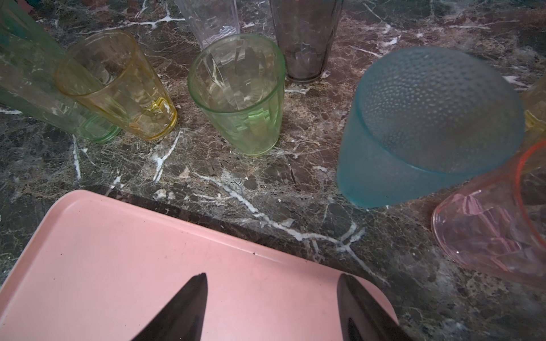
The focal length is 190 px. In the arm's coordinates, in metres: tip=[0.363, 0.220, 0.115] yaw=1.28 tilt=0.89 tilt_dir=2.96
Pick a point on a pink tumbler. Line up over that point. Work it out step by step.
Pink tumbler: at (496, 236)
Spot straight below the gripper: (282, 277)
Gap right in the image ≈ 0.136 m
Gap up in the image ≈ 0.023 m
Image right, in the arm's axes = (cos(yaw), sin(yaw)) = (cos(1.28), sin(1.28)) = (0.287, 0.958)
Image up, in the arm's axes = (-sin(yaw), cos(yaw)) = (-0.958, 0.287)
Move = gap right × image right + gap up × image up = 0.136 × (0.287, 0.958) + 0.023 × (-0.958, 0.287) = (0.017, 0.137) m
Target = tip + move = (0.363, 0.220) + (0.017, 0.137) = (0.380, 0.357) m
Distance to move = √(0.017² + 0.137²) = 0.138 m
Lined up before the move (within 0.02 m)? 0.138 ≥ 0.02, so no
